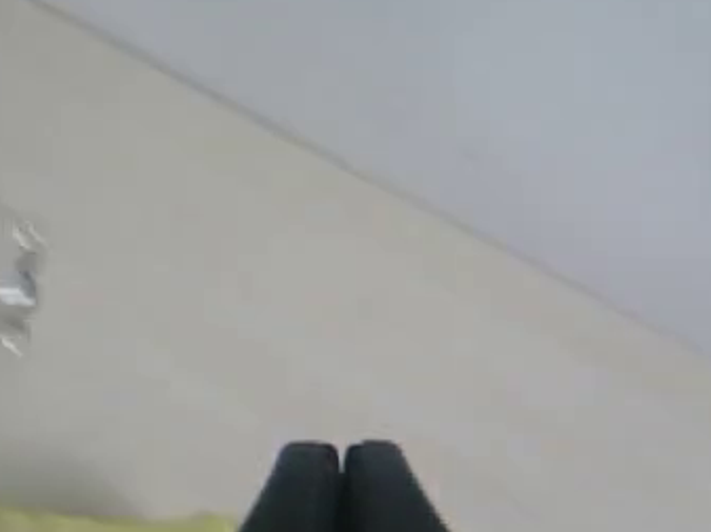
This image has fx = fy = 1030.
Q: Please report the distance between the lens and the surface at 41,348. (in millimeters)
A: 395
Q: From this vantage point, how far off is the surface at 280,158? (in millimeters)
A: 509
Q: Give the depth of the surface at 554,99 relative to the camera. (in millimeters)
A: 475
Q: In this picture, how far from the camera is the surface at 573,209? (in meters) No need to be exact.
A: 0.51
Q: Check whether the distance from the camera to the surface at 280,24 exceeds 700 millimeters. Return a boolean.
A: false
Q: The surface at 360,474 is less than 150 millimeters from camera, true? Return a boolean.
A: true
